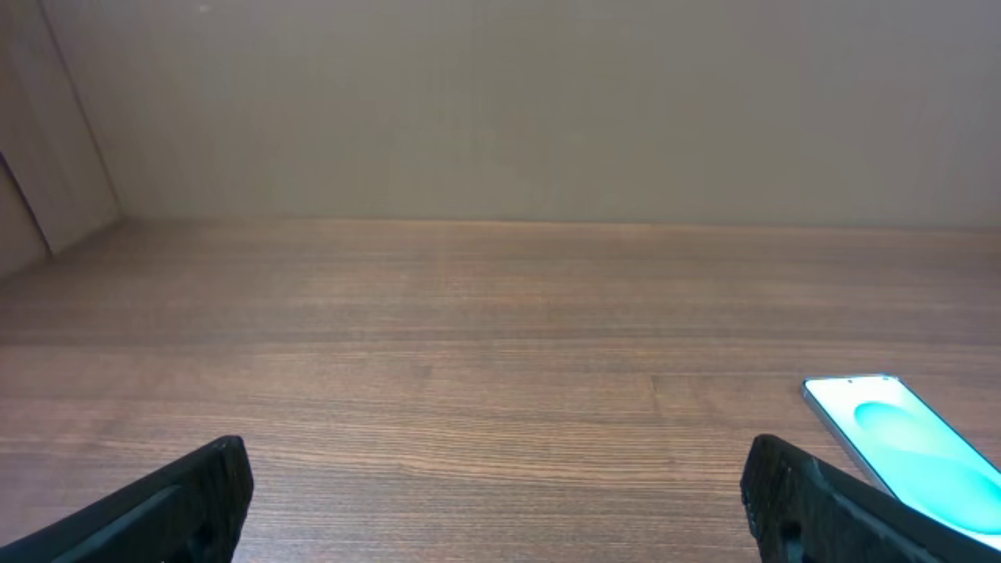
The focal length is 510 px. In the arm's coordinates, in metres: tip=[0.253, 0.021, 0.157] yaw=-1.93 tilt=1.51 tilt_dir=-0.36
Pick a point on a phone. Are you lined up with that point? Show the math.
Phone: at (907, 455)
Where the gripper would land if lowered straight down: below the image
Gap right in the image ≈ 0.242 m
Gap up in the image ≈ 0.142 m
Image right, in the arm's axes = (cos(yaw), sin(yaw)) = (cos(-1.93), sin(-1.93)) = (-0.352, -0.936)
Image up, in the arm's axes = (-sin(yaw), cos(yaw)) = (0.936, -0.352)
Move = gap right × image right + gap up × image up = 0.242 × (-0.352, -0.936) + 0.142 × (0.936, -0.352) = (0.048, -0.276) m
Goal = tip + move = (0.253, 0.021) + (0.048, -0.276) = (0.301, -0.255) m
Length of the move = √(0.048² + (-0.276)²) = 0.280 m
Lined up (within 0.02 m)? 0.280 ≥ 0.02, so no
